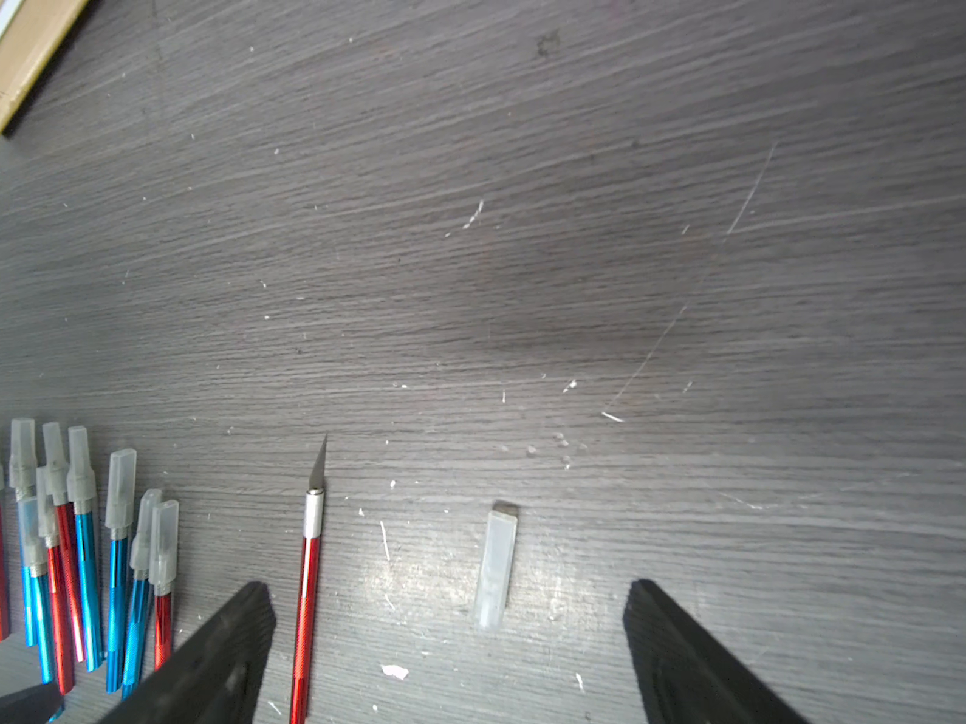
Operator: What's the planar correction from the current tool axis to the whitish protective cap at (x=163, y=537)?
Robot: 0.169 meters to the left; 0.096 meters down.
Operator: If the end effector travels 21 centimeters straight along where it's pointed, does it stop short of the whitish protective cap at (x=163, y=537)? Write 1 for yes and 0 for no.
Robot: 0
